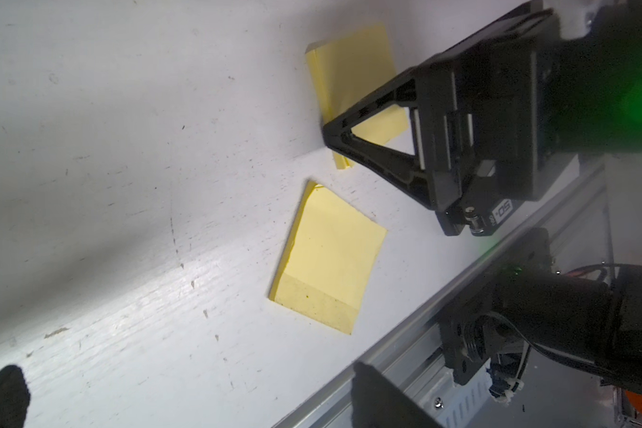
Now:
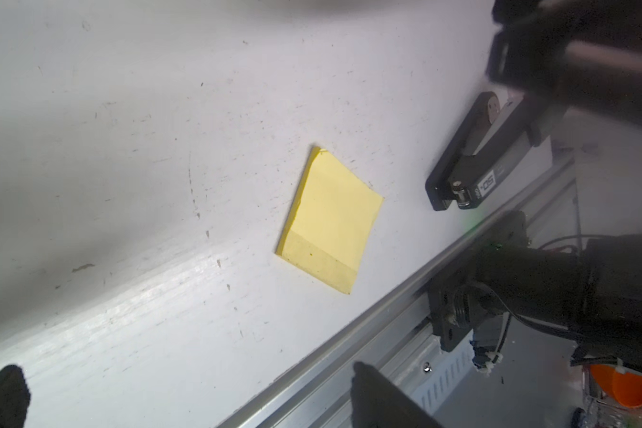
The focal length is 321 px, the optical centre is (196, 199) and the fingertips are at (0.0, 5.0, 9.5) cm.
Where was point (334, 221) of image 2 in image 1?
[332, 259]
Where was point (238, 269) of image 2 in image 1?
[227, 317]
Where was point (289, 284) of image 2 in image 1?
[284, 328]
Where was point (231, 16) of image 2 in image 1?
[214, 52]
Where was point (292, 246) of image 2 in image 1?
[287, 290]
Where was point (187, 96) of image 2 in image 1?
[167, 141]
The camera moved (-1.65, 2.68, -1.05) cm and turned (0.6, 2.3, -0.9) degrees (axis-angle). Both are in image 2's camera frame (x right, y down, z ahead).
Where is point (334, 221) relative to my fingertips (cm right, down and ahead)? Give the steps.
Match in image 1: (332, 259)
Lens distortion: small, but non-square pixels can throw off triangulation
Depth ≈ 23.5 cm
Right of the camera = (x − centre x) × depth ÷ focal length = (334 − 196) × 23.5 ÷ 321 = 10.1 cm
Down from the camera = (y − centre y) × depth ÷ focal length = (221 − 199) × 23.5 ÷ 321 = 1.6 cm
Offset = (right, down, depth) − fingertips = (10.1, 1.6, 23.5) − (0.0, 5.0, 9.5) = (10.1, -3.4, 14.0) cm
Would the fingertips close on that exact spot? no
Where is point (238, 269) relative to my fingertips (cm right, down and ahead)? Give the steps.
Match in image 1: (227, 317)
Lens distortion: small
Without the rotation = (227, 317) rotated by (-0.6, -2.3, 0.9) degrees = (212, 321)
Shift in y = 321 − 269 = 52 px
Pixels from centre = 321 − 199 = 122 px
Depth = (focal length × move down − pixels from centre × move ahead) ÷ shift = (321 × 2.68 − 122 × (-1.05)) ÷ 52 = (860.28 − (-128.1)) ÷ 52 = 988.38 ÷ 52 = 19.0 cm
Right of the camera ≈ 2.5 cm
Down from the camera ≈ 3.8 cm
Offset = (right, down, depth) − fingertips = (2.5, 3.8, 19.0) − (0.0, 5.0, 9.5) = (2.5, -1.2, 9.5) cm
Would the fingertips close on that exact spot? no
